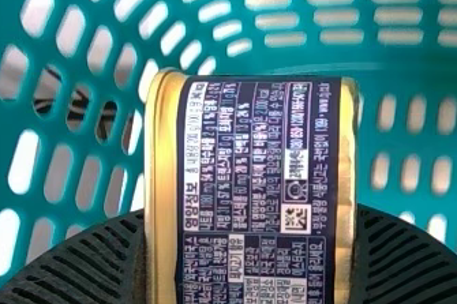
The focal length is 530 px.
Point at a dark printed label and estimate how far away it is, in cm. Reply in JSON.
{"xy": [259, 141], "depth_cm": 11.8}
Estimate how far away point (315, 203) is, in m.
0.117
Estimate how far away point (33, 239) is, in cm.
22.2
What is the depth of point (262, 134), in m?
0.118
